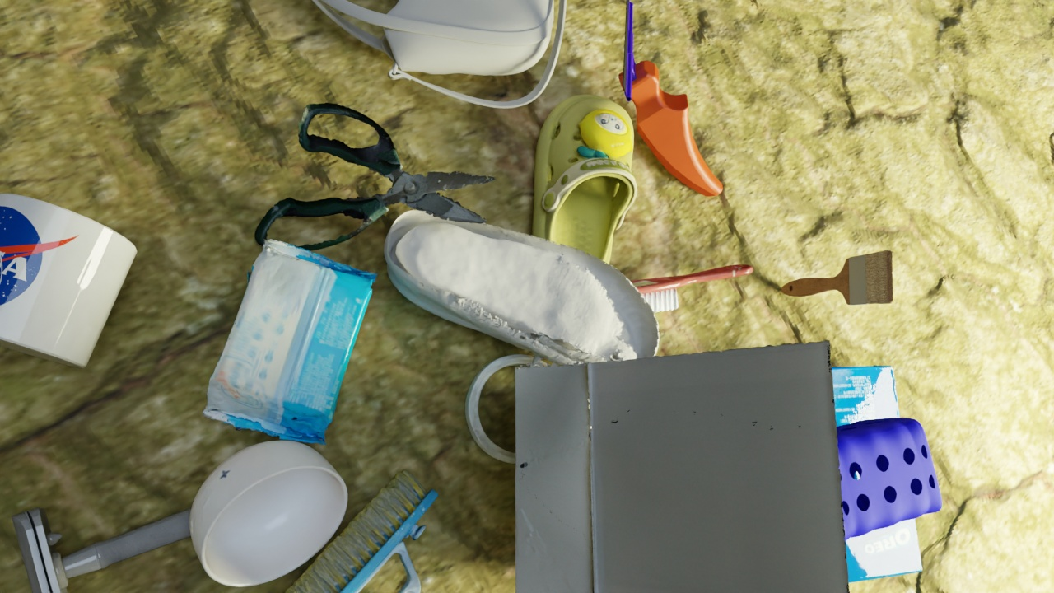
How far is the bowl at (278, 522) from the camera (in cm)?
53.5
